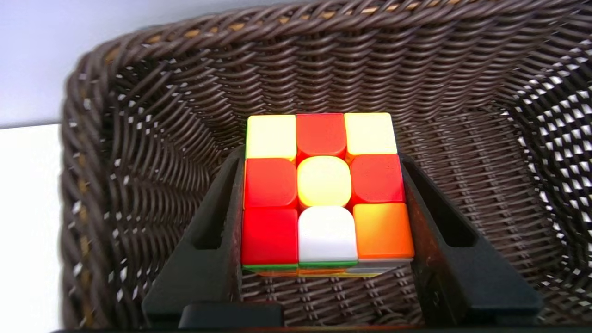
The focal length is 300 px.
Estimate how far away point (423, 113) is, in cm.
22.2
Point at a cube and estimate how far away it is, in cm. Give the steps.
Pixel: (323, 190)
Edges: (297, 181), (351, 181)
Span in pixels = 351 − 297 = 54 px
Physical span ≈ 2.0 cm
Distance = focal length × physical span / span in pixels = 300 × 2.0 / 54 = 11.1 cm
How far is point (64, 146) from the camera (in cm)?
11.4
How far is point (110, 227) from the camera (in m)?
0.115
